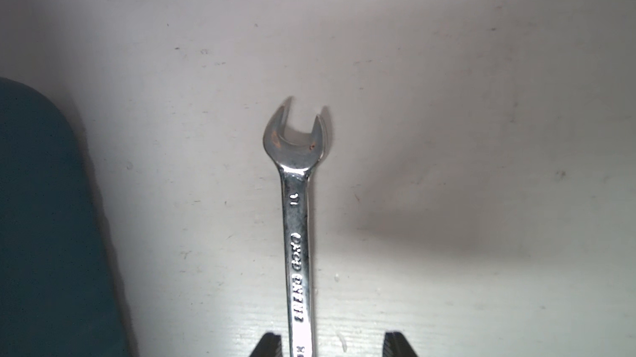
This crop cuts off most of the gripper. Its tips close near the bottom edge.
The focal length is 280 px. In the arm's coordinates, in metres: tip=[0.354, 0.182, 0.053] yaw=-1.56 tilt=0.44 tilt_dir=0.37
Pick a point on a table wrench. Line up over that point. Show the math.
Table wrench: pixel (298, 250)
Spot straight below the gripper: (342, 295)
Offset right in the picture ≈ -0.021 m
Offset up in the picture ≈ 0.020 m
Picture right, in the arm's axes = (cos(yaw), sin(yaw)) = (cos(-1.56), sin(-1.56)) = (0.011, -1.000)
Picture up, in the arm's axes = (-sin(yaw), cos(yaw)) = (1.000, 0.011)
Move = offset right · picture right + offset up · picture up = -0.021 · (0.011, -1.000) + 0.020 · (1.000, 0.011) = (0.020, 0.021) m
Target = tip + move = (0.354, 0.182) + (0.020, 0.021) = (0.374, 0.203) m
Distance to move = √(0.020² + 0.021²) = 0.029 m
Lined up to begin with (within 0.02 m)? 0.029 ≥ 0.02, so no
